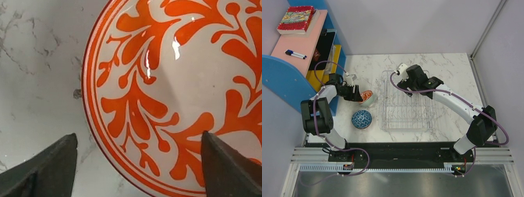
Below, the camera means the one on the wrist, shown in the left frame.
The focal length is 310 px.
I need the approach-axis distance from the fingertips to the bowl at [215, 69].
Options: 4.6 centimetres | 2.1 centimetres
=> 4.6 centimetres
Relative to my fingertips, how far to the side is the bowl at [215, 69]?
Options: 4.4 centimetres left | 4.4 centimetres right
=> 4.4 centimetres right
